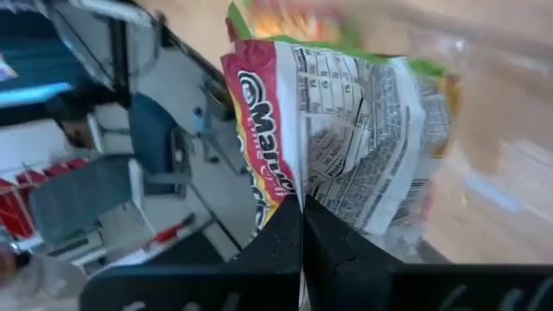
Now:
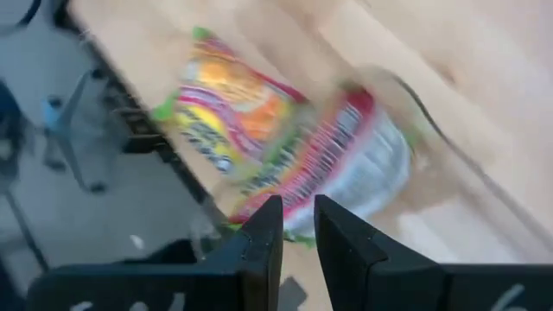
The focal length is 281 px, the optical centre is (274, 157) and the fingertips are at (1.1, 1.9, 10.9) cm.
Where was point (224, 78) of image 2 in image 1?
[276, 26]
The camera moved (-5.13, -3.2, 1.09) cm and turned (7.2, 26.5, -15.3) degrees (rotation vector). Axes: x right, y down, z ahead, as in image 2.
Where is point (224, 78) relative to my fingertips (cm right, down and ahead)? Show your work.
Match in image 1: (276, 26)
Lens distortion: small
With the camera's turn undone = (276, 26) rotated by (-7.2, -26.5, 15.3) degrees = (175, 46)
Disparity in x = 175 - 224 = -49 px
Pixels from centre = 175 - 274 = -99 px
Depth = (focal length * move right - pixels from centre * move ahead) / disparity = (281 * (-5.13) - (-99) * 1.09) / (-49) = (-1441.53 - (-107.91)) / (-49) = -1333.62 / (-49) = 27.2 cm
Right of the camera = (x - centre x) * depth / focal length = (224 - 274) * 27.2 / 281 = -4.8 cm
Down from the camera = (y - centre y) * depth / focal length = (78 - 157) * 27.2 / 281 = -7.6 cm
Offset = (right, down, depth) - fingertips = (-4.8, -7.6, 27.2) - (1.1, 1.9, 10.9) = (-5.9, -9.5, 16.3) cm
Between the fingers? no
